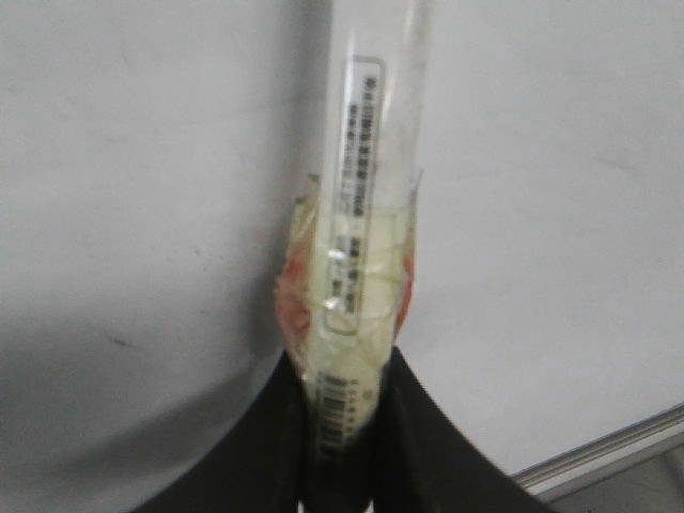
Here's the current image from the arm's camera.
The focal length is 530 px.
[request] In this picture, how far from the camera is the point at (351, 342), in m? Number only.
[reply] 0.086
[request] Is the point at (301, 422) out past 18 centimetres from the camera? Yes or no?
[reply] no
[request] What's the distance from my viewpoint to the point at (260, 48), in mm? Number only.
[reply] 98
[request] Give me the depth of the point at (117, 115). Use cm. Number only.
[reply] 9.5
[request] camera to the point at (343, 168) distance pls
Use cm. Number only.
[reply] 7.9
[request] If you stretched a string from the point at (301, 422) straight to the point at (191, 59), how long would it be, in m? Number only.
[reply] 0.065
